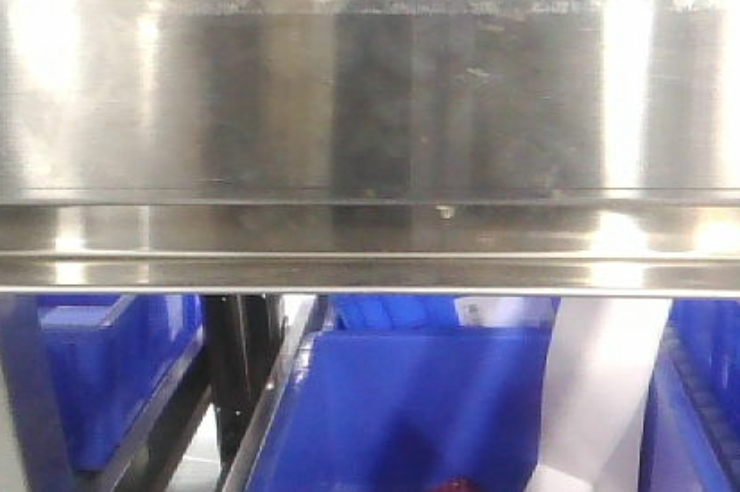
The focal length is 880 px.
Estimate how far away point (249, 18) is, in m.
0.262
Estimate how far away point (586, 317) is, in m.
0.857
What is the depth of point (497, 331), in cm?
91.9
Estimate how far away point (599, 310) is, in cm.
85.2
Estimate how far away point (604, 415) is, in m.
0.847
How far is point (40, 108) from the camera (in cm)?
27.2
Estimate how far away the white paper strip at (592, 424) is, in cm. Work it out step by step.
Endpoints: (539, 414), (645, 433)
True size ≈ 10.7 cm
Size in pixels = √((645 − 539)² + (433 − 414)²) = 108 px
Distance = focal length × true size / size in pixels = 880 × 10.7 / 108 = 87.2 cm
